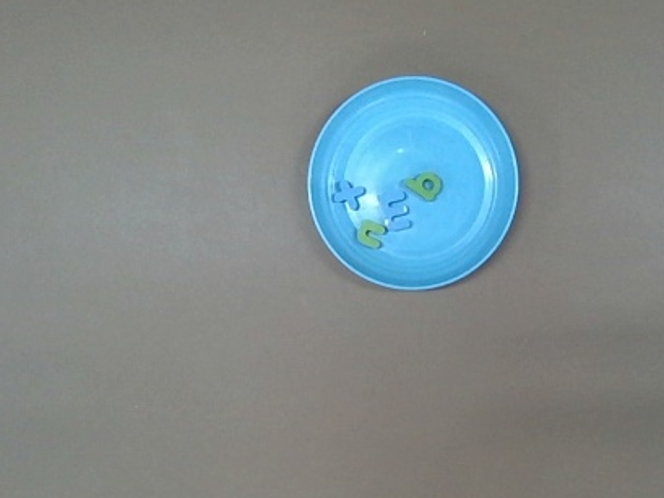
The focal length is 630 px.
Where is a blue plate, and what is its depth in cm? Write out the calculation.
Pixel: (411, 167)
Edges: (413, 77), (413, 289)
Size in the image = 289 − 77 = 212 px
True size ≈ 20.0 cm
Distance = focal length × true size ÷ size in the image = 630 × 20.0 ÷ 212 = 59.4 cm
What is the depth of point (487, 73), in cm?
60.4
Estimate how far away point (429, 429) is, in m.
0.645
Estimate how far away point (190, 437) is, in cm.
65.1
